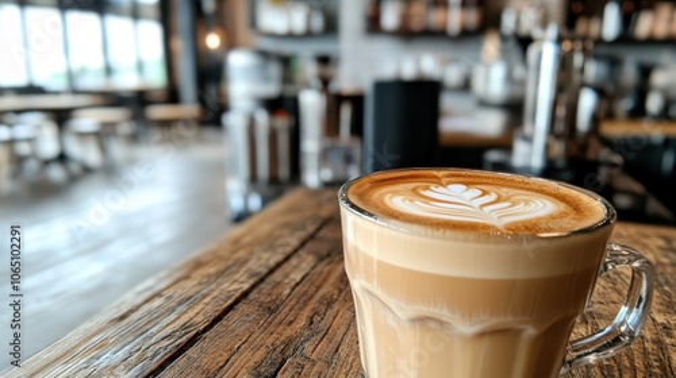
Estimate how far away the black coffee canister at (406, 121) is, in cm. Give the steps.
Endpoints: (401, 80), (401, 167)
Actual span ≈ 25.7 cm
Span in the image = 167 − 80 = 87 px
Focal length ≈ 480 px
Depth = focal length × actual span ÷ span in the image = 480 × 25.7 ÷ 87 = 141.8 cm
